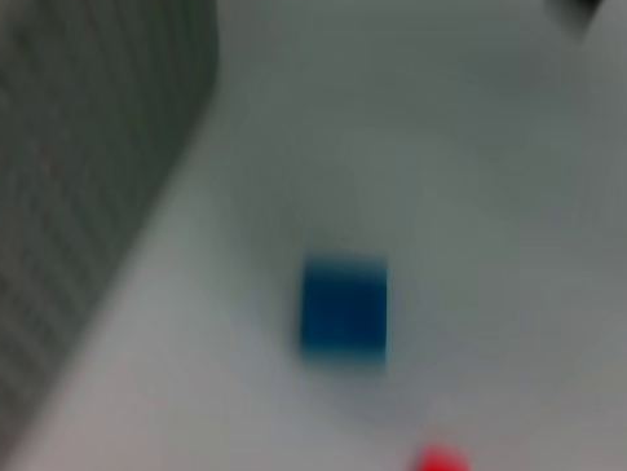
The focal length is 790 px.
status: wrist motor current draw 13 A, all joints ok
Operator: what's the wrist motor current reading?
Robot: The wrist motor is drawing 13 A.
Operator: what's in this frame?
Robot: A blurry view of a dark blue square object on a pale surface, with a grey ribbed area along the left.
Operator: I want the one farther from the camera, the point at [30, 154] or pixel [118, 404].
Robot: pixel [118, 404]
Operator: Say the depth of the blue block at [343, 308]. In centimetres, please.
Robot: 30.4
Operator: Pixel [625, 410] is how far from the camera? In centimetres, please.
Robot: 30.5
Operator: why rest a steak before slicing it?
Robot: Resting it helps the meat keep more of its juices when it's cut.
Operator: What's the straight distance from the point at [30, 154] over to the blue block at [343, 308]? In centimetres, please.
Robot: 14.7
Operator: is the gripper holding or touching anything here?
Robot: I can't see anything being held or touched in this view.
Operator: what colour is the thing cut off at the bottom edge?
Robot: bright red
